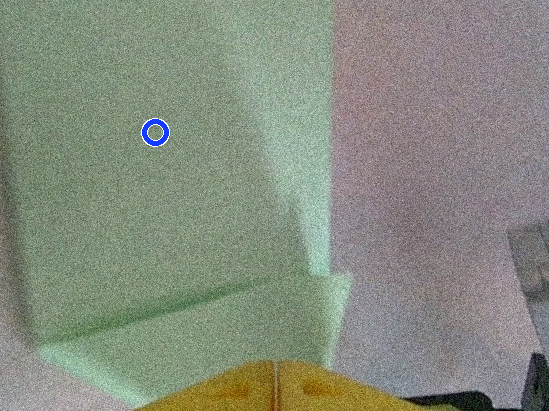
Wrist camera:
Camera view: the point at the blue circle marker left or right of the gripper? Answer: Left.
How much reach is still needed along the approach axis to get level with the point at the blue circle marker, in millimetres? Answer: 62 mm.
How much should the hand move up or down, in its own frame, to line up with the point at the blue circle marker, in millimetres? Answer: 24 mm up.
